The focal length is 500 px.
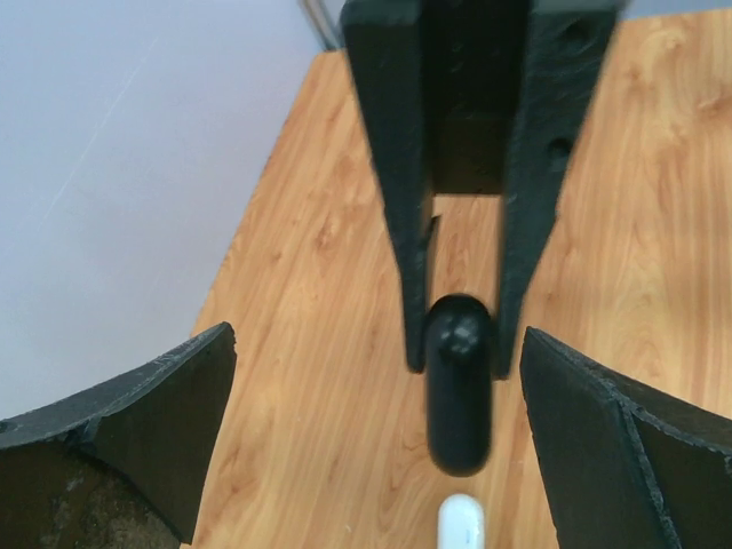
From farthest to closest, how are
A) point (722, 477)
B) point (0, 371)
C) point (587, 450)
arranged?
point (0, 371) > point (587, 450) > point (722, 477)

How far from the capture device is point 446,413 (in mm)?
167

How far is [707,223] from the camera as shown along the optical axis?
18.93 inches

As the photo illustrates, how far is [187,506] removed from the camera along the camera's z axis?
4.49 inches

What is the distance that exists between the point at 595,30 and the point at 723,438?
0.101 m

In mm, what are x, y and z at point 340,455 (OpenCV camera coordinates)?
(-26, 188, 511)

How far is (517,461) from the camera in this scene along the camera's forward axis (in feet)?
1.463

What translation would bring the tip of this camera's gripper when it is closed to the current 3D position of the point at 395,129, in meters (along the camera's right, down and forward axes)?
(0.006, -0.063, 0.000)

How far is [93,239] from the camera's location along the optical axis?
0.536m

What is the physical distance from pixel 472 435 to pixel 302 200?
0.574 meters

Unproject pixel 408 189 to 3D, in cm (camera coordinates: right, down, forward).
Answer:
(1.4, -2.7, 15.8)

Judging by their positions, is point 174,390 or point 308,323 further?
point 308,323

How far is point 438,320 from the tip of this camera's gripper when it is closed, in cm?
2.5

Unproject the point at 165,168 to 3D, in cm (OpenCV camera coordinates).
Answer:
(-24.4, -12.9, 60.8)

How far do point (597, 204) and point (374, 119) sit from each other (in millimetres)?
462

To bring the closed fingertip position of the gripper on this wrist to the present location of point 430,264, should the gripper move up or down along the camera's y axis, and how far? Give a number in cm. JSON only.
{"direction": "up", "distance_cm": 2.2}

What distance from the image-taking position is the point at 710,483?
6.3cm

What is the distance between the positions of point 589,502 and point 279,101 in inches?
30.74

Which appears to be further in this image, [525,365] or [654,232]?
[654,232]

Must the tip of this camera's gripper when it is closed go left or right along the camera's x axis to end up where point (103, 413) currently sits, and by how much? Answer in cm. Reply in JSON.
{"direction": "left", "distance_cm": 4.7}

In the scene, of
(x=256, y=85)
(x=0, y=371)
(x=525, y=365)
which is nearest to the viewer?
(x=525, y=365)

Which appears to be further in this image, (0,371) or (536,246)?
(0,371)

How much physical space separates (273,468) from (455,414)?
0.421 metres

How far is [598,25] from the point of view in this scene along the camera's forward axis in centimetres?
12.2

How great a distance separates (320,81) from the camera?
818mm

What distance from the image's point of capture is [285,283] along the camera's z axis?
2.118 feet

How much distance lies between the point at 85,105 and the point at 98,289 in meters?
0.194
